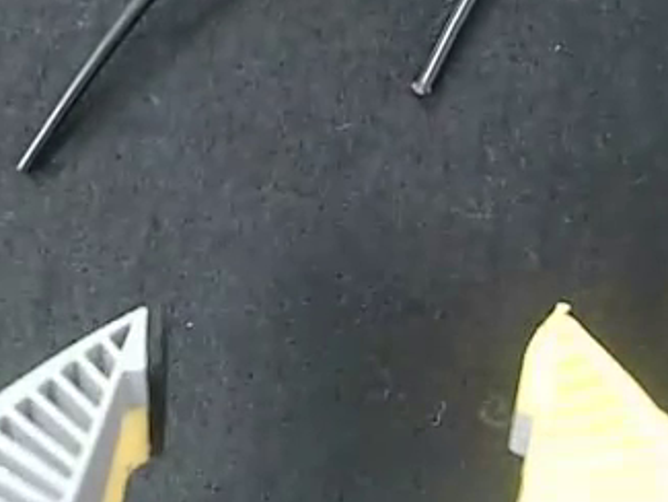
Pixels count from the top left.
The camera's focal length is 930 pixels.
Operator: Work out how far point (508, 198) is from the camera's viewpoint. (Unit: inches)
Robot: Approximately 7in.
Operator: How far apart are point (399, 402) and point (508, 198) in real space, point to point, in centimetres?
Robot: Around 4cm, point to point.
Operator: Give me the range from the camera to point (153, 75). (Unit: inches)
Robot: I'd estimate 7in.
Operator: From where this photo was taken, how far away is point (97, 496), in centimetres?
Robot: 10cm from the camera.
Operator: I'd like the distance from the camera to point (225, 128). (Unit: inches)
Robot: That's 7in.
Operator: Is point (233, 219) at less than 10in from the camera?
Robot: Yes.
